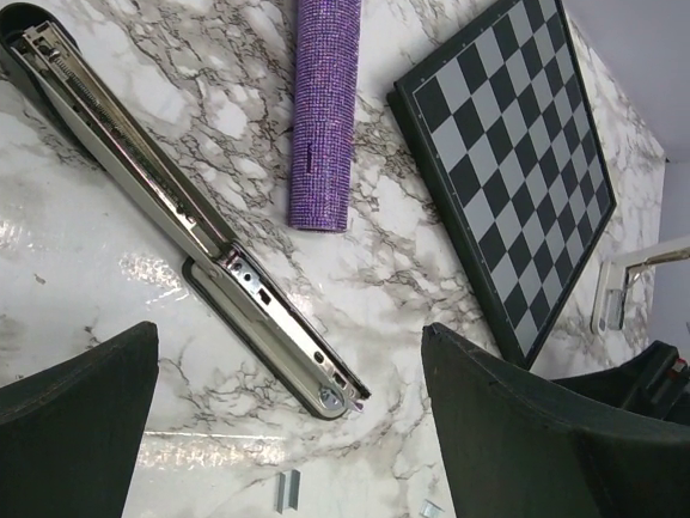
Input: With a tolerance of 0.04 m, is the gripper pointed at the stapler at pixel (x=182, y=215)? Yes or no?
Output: No.
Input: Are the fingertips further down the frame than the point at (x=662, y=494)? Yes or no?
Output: No.
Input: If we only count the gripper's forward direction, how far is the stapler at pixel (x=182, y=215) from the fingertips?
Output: 0.095 m.
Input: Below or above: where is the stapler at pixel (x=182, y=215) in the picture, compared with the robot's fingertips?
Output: Above.
